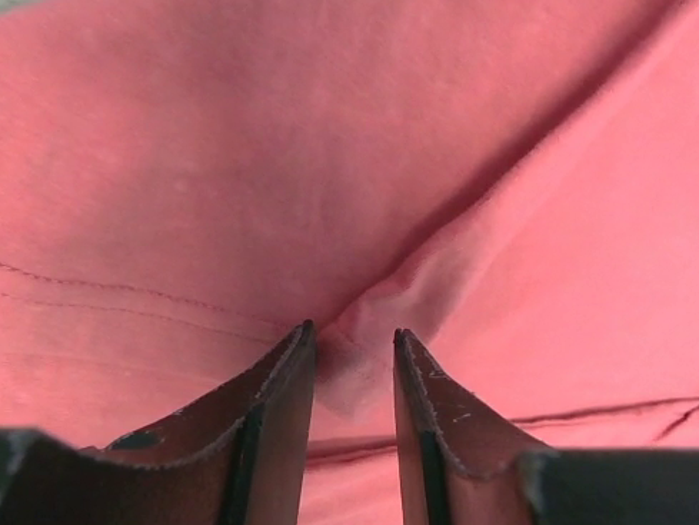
Q1. How far does the camera sit from the spot at pixel x=345, y=20 in centimeters? Digits only.
A1. 12.3

Q2. I need the actual distance from the spot at pixel x=126, y=221 to the spot at pixel x=635, y=160, not the on-screen one. In centimeters, please. Digits only.
A2. 15.6

Q3. Between the spot at pixel x=532, y=5 and the spot at pixel x=15, y=219, which is nearer the lens?
A3. spot at pixel x=15, y=219

Q4. What depth does the camera see the spot at pixel x=126, y=221 at in centimeters? Digits only.
A4. 12.4

